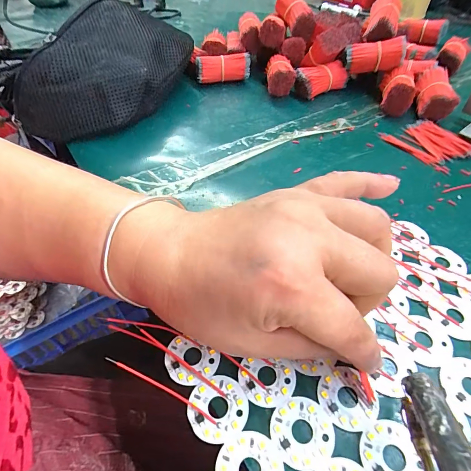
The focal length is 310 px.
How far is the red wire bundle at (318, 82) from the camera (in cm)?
41.9
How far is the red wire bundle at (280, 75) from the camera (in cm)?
42.4
